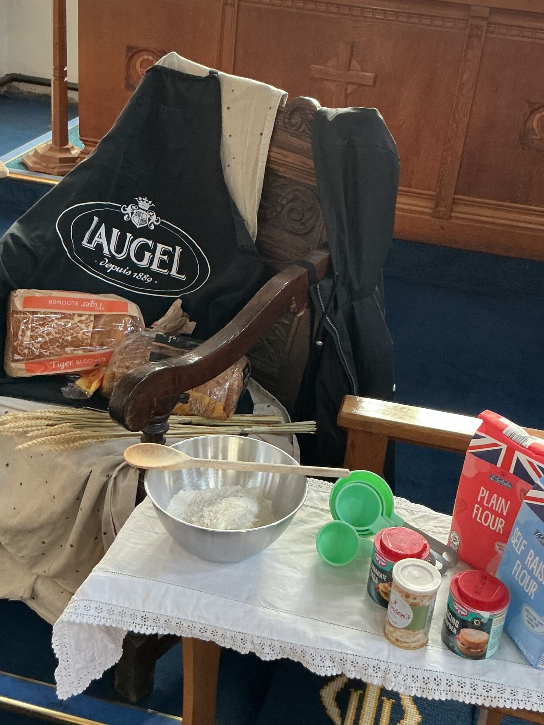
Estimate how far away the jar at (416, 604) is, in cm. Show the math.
Opposite edges: (418, 559), (401, 648)
Actual size ≈ 11.3 cm
Size in the image = √((418 − 401)² + (648 − 559)²) = 91 px
Focal length ≈ 940 px
Depth = focal length × actual size / size in the image = 940 × 11.3 / 91 = 116.7 cm
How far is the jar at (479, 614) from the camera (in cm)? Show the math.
Opposite edges: (482, 571), (467, 658)
Actual size ≈ 10.9 cm
Size in the image = √((482 − 467)² + (658 − 571)²) = 88 px
Depth = focal length × actual size / size in the image = 940 × 10.9 / 88 = 116.4 cm
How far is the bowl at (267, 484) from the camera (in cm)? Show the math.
Opposite edges: (145, 488), (307, 488)
Actual size ≈ 22.5 cm
Size in the image = 307 − 145 = 162 px
Depth = focal length × actual size / size in the image = 940 × 22.5 / 162 = 130.6 cm
